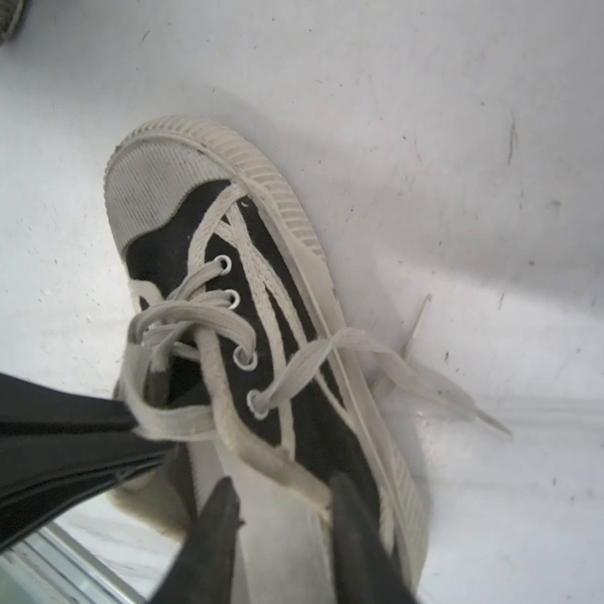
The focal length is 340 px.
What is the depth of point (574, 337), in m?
0.13
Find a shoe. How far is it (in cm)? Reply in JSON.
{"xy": [241, 368], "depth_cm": 11.8}
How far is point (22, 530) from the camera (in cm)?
9.2
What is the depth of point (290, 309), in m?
0.13
